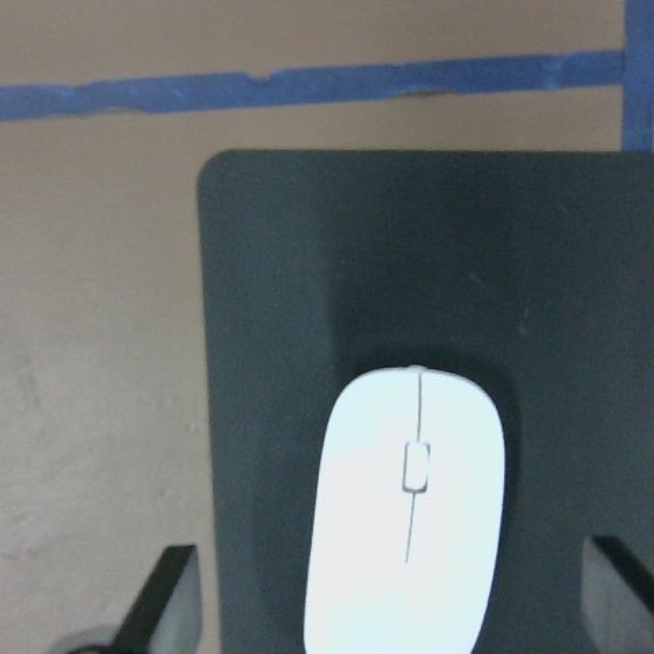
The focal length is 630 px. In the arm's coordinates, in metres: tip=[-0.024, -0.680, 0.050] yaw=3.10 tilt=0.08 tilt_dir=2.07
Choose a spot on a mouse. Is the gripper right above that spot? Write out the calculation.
Mouse: at (409, 504)
Spot straight below the gripper: (378, 510)
Offset right in the picture ≈ 0.009 m
Offset up in the picture ≈ 0.000 m
Picture right, in the arm's axes = (cos(yaw), sin(yaw)) = (cos(3.10), sin(3.10)) = (-0.999, 0.042)
Picture up, in the arm's axes = (-sin(yaw), cos(yaw)) = (-0.042, -0.999)
Move = offset right × picture right + offset up × picture up = 0.009 × (-0.999, 0.042) + 0.000 × (-0.042, -0.999) = (-0.009, 0.000) m
New position = tip + move = (-0.024, -0.680) + (-0.009, 0.000) = (-0.033, -0.680) m
Length of the move = √((-0.009)² + 0.000²) = 0.009 m
Lined up (within 0.02 m)? 0.009 < 0.02, so yes
